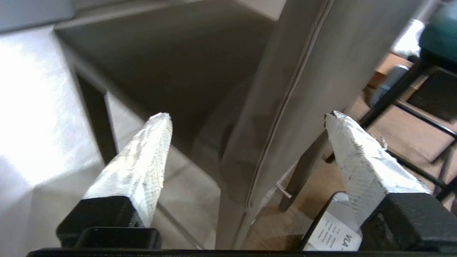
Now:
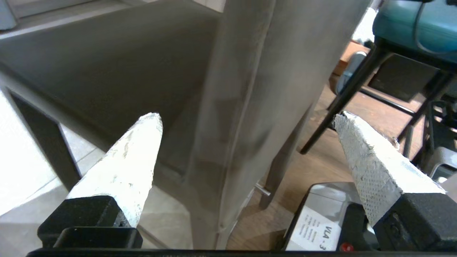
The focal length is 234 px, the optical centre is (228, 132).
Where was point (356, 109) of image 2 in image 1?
[391, 125]
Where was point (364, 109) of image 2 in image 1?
[400, 126]
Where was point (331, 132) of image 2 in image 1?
hidden
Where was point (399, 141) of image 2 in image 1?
[435, 162]
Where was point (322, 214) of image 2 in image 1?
[343, 222]
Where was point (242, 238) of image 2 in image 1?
[258, 236]
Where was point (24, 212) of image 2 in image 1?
[65, 182]
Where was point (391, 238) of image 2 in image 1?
on the gripper
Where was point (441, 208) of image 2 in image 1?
on the gripper
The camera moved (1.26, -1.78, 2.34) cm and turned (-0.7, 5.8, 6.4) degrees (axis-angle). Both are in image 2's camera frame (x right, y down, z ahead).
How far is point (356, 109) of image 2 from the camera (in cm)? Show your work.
In image 1: (391, 125)
Lens distortion: small
With the camera's turn undone = (391, 125) rotated by (0.7, -5.8, -6.4) degrees = (356, 107)
Parallax in y = 107 - 109 = -2 px, too small to triangulate
Estimated depth ≈ 139.9 cm
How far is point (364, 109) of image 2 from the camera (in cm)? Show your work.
In image 1: (400, 126)
Lens distortion: small
With the camera's turn undone = (400, 126) rotated by (0.7, -5.8, -6.4) degrees = (364, 107)
Parallax in y = 107 - 109 = -2 px, too small to triangulate
Estimated depth ≈ 141.1 cm
